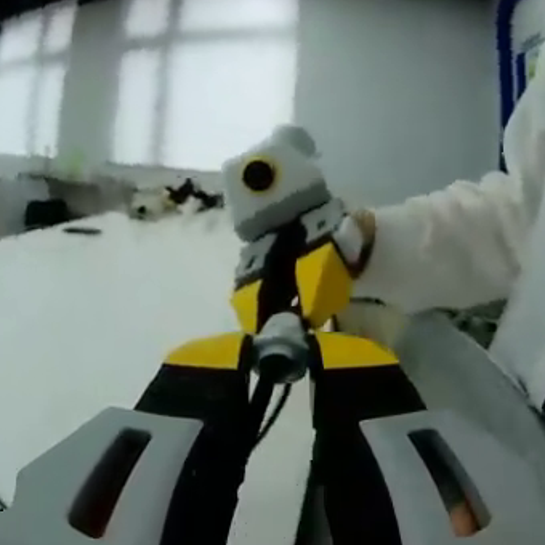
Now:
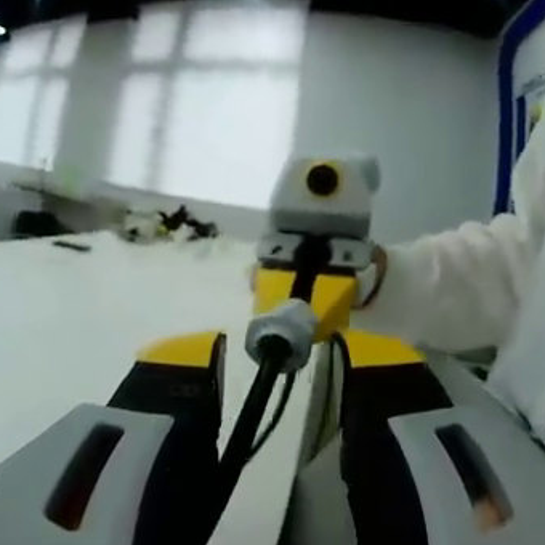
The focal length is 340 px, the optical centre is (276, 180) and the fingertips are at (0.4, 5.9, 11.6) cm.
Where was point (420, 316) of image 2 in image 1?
[416, 278]
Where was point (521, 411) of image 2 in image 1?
[520, 377]
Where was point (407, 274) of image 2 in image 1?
[398, 237]
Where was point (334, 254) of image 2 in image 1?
[308, 230]
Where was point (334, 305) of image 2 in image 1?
[320, 281]
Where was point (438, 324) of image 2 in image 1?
[436, 286]
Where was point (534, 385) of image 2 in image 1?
[531, 354]
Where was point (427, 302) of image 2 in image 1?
[420, 264]
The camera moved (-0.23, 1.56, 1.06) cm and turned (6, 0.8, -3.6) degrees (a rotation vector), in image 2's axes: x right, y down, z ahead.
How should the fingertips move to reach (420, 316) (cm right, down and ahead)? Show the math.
In image 1: (416, 278)
Lens distortion: too large to triangulate
Estimated depth ≈ 30.4 cm
Right of the camera ≈ 14.6 cm
Down from the camera ≈ 13.8 cm
From the fingertips = (right, down, depth) − fingertips = (14.6, 13.8, 30.4) − (0.4, 5.9, 11.6) = (14.2, 7.9, 18.8) cm
Between the fingers? no
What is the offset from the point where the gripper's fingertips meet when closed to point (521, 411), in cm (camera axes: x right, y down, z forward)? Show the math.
In image 1: (520, 377)
Lens distortion: too large to triangulate
Estimated depth ≈ 15.3 cm
Right of the camera ≈ 17.7 cm
Down from the camera ≈ 16.6 cm
From the fingertips = (right, down, depth) − fingertips = (17.7, 16.6, 15.3) − (0.4, 5.9, 11.6) = (17.3, 10.7, 3.7) cm
Between the fingers? no
